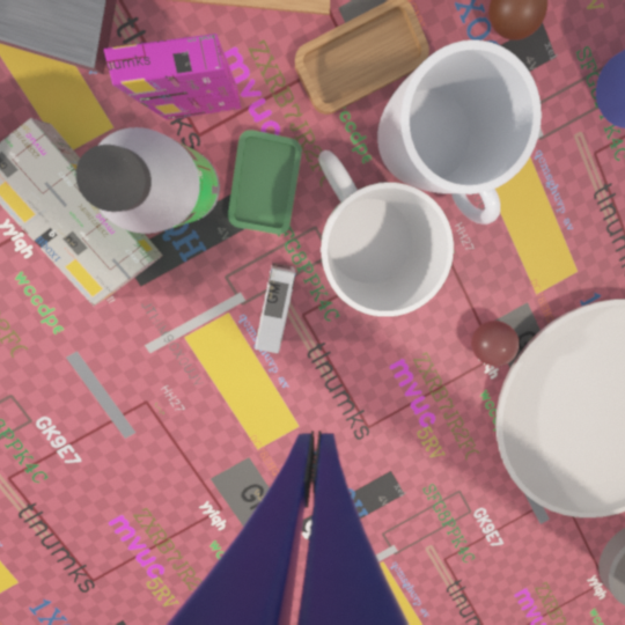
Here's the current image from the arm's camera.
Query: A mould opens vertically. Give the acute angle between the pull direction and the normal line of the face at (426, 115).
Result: 0°
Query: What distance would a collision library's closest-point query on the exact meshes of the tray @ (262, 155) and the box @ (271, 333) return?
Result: 1 in
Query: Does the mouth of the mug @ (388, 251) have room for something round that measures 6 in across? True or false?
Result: False
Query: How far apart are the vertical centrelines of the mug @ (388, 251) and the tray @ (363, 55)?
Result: 6 in
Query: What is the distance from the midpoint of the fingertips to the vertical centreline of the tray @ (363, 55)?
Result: 7 in
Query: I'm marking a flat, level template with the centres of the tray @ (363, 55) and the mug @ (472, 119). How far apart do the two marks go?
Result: 3 in
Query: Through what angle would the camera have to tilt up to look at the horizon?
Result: 77°
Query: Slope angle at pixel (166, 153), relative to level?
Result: 67°
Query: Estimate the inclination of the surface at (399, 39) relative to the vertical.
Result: 90°
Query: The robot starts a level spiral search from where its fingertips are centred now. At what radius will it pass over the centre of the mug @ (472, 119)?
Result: 6 in
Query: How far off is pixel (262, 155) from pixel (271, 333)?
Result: 6 in
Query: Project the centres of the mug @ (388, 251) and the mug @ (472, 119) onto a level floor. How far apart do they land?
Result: 4 in
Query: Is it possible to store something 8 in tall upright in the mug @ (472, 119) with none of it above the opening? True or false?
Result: False
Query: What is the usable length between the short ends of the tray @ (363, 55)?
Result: 3 in
